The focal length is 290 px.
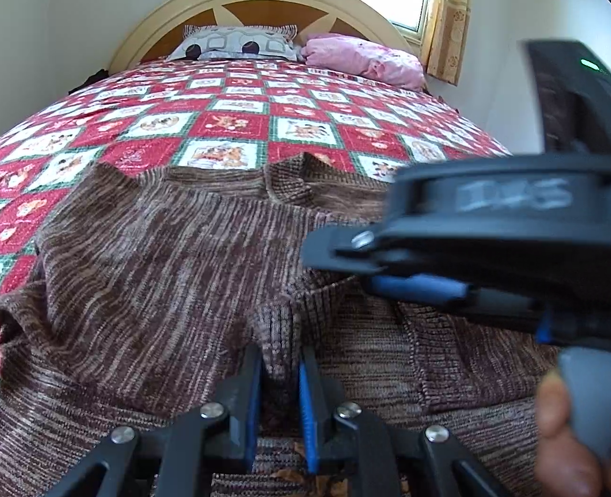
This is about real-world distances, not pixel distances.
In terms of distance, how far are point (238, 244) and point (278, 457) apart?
0.117 meters

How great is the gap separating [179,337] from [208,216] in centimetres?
8.9

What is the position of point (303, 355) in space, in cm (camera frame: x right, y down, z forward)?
(0.0, 4.1, 10.6)

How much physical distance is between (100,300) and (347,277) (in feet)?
0.393

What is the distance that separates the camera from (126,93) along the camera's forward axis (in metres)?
0.540

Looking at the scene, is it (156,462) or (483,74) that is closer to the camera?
(156,462)

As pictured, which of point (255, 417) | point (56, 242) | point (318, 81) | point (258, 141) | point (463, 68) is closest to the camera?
point (255, 417)

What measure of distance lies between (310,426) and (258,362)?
3.7 centimetres

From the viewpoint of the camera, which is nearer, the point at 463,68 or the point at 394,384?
the point at 394,384

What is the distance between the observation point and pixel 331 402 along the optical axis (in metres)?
0.078

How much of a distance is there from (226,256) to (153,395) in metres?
0.085

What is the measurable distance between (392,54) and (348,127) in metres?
1.118

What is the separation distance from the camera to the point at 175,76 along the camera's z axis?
71.1 cm

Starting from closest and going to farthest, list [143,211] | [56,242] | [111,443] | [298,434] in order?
1. [111,443]
2. [298,434]
3. [56,242]
4. [143,211]

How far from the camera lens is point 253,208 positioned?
194 mm

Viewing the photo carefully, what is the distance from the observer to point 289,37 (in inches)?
48.37

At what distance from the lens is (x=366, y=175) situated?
0.956ft

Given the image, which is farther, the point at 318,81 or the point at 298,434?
the point at 318,81

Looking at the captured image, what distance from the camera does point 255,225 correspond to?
182 millimetres

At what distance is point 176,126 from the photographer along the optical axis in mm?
317

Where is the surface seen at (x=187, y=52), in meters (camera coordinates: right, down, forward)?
(-0.516, -0.950, 1.065)

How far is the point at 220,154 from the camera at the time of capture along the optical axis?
0.897 ft

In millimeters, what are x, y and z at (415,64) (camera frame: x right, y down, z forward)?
(544, -893, 1120)
